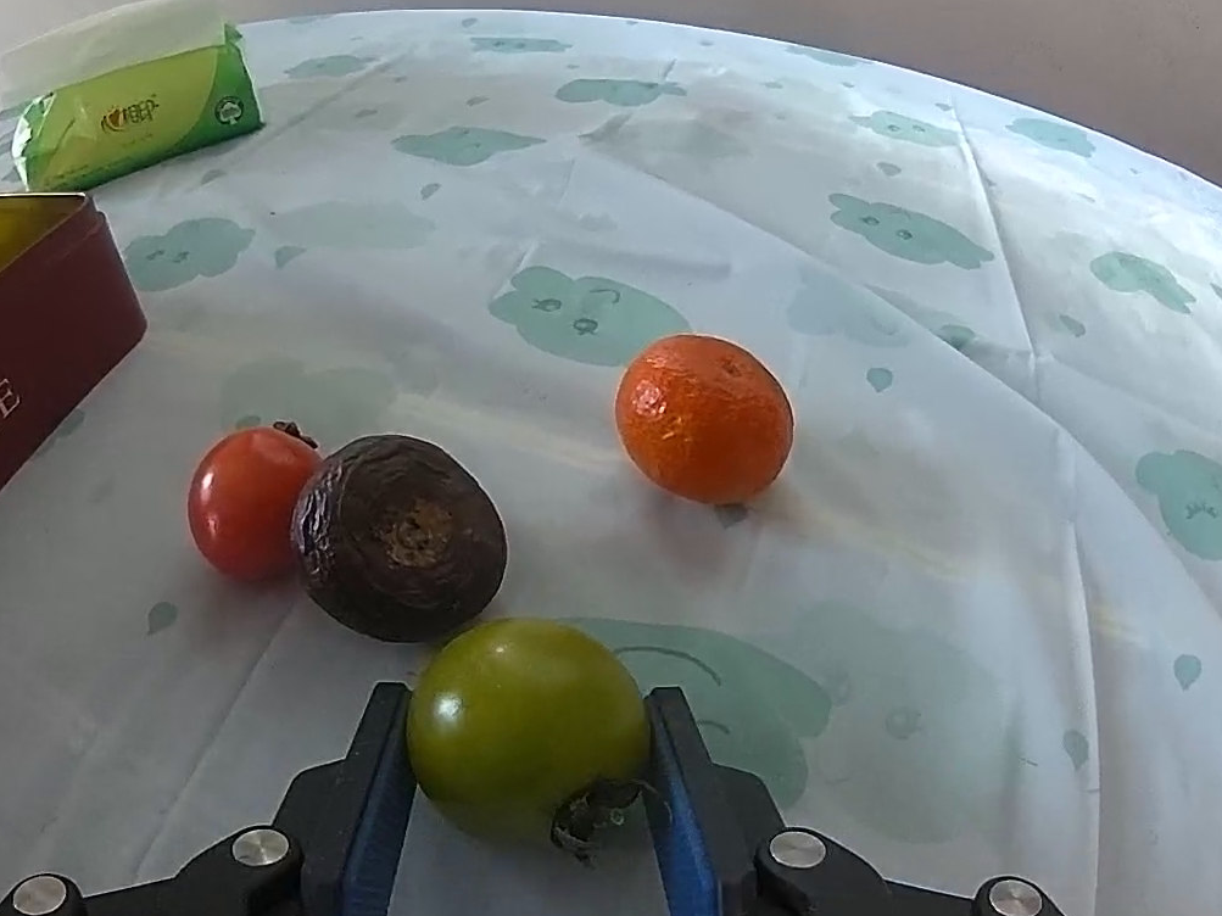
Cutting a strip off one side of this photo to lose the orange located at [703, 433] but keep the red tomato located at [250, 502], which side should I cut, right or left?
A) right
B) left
A
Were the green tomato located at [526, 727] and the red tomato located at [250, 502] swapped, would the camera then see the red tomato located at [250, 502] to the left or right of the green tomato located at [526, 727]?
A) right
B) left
A
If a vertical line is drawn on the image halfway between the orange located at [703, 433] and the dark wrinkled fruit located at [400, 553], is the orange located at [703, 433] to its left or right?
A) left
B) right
B
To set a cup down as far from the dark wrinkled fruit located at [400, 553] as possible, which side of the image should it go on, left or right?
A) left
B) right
B
